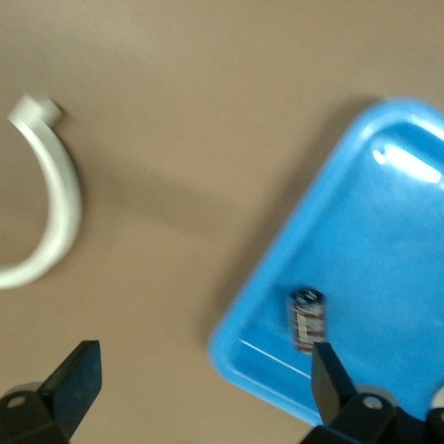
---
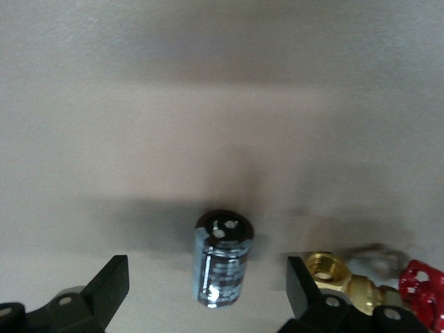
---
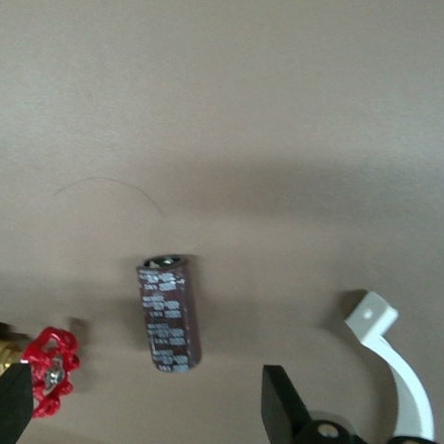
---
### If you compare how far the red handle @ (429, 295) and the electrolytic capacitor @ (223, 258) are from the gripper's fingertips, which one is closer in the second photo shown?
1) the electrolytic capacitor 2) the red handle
1

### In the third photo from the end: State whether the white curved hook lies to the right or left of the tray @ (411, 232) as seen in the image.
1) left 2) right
1

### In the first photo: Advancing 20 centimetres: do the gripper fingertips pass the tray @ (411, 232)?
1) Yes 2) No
1

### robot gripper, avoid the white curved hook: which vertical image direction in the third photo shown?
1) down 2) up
1

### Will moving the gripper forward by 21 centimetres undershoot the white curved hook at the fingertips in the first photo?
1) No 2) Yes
1

